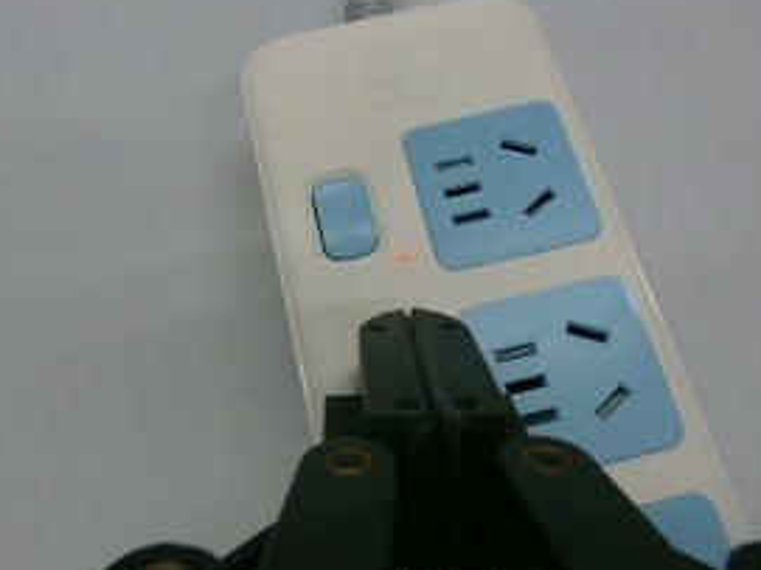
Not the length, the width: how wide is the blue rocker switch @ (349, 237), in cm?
1.1 cm.
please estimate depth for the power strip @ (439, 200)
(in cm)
12.4 cm.
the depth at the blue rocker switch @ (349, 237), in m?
0.124 m.
